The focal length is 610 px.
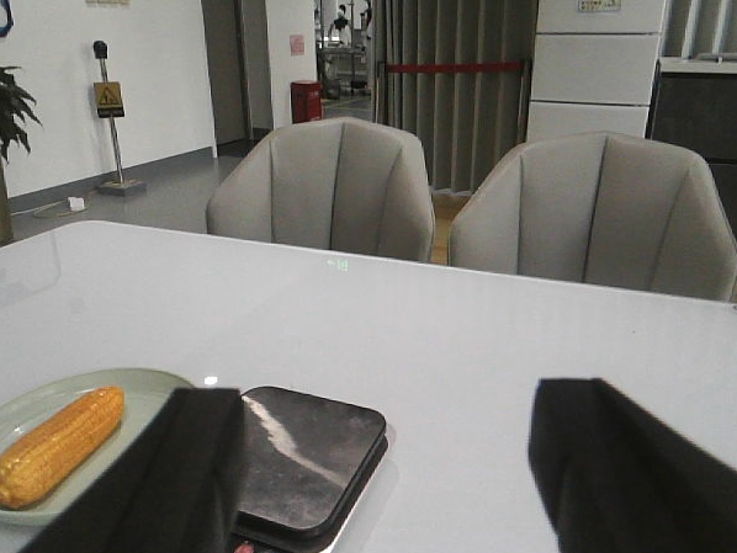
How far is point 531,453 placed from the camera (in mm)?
120

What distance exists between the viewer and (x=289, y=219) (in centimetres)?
132.1

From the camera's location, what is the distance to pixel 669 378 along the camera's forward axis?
25.42 inches

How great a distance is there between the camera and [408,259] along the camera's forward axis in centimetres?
117.2

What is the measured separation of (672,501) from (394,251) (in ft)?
3.685

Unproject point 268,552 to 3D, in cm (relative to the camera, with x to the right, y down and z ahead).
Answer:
(-6.6, 18.0, 40.5)

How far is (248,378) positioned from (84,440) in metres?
0.179

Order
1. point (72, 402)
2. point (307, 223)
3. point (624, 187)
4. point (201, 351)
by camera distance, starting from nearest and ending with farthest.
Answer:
1. point (72, 402)
2. point (201, 351)
3. point (624, 187)
4. point (307, 223)

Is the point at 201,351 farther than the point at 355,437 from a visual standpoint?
Yes

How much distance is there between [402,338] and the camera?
0.732 metres

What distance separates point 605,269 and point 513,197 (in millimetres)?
215

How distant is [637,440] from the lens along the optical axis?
0.099 m

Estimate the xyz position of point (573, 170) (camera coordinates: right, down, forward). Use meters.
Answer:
(0.388, -0.200, 1.143)

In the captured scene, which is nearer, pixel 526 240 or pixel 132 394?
pixel 132 394

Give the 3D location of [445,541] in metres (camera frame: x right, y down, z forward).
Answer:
(0.056, 0.191, 0.444)

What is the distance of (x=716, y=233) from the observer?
96.5 centimetres

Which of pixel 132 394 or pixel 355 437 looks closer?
pixel 355 437

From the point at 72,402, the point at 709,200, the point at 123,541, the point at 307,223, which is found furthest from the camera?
the point at 307,223

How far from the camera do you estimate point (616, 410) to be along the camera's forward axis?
0.106 meters

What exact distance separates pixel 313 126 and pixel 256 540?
3.405ft

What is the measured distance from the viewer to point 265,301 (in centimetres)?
83.3

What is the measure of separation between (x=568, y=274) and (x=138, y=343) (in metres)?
0.790
